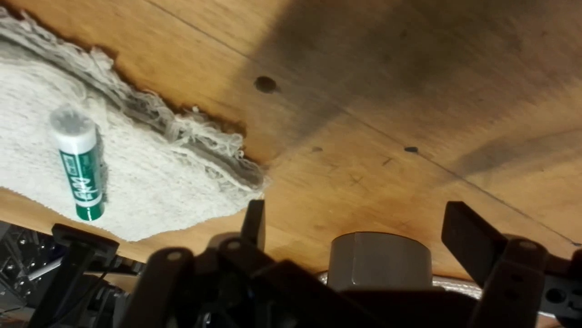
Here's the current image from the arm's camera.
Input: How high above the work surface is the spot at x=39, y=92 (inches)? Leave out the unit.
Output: 0.6
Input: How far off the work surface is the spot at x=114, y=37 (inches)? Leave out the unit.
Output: 0.0
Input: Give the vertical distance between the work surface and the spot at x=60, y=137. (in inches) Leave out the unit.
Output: 1.2
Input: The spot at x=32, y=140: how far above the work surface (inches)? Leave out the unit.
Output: 0.6
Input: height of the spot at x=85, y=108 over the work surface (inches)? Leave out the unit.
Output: 0.8
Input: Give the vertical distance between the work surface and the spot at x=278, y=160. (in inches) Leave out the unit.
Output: 0.0
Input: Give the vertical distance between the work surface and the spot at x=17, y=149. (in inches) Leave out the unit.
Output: 0.7
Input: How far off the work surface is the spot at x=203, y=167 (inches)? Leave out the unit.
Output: 0.7
